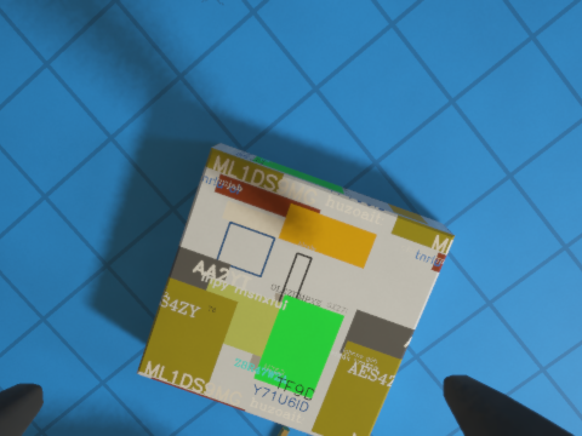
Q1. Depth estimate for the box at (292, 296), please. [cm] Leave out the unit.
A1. 19.5

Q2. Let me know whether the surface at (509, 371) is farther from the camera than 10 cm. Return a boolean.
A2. True

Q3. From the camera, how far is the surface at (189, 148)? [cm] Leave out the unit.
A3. 20.8

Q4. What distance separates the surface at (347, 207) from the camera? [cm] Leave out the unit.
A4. 18.8

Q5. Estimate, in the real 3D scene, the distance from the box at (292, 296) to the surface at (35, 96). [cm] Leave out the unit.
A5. 11.0

